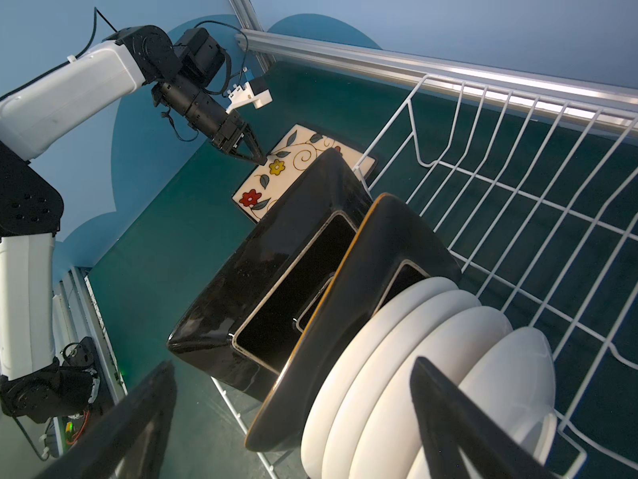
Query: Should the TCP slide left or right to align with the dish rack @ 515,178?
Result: right
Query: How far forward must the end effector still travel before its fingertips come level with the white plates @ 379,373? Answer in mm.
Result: 53 mm
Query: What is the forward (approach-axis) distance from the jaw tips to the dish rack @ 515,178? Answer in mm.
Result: 284 mm
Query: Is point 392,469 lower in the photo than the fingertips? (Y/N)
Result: Y
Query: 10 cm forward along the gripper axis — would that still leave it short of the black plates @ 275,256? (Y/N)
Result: Y
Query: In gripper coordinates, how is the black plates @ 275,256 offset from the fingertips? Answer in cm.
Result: left: 1.0 cm / down: 3.6 cm / forward: 12.8 cm
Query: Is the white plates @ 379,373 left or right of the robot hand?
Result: right
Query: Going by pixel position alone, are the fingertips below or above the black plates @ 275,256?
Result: below
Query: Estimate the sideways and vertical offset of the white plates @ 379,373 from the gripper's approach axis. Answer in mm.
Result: right: 60 mm / down: 71 mm
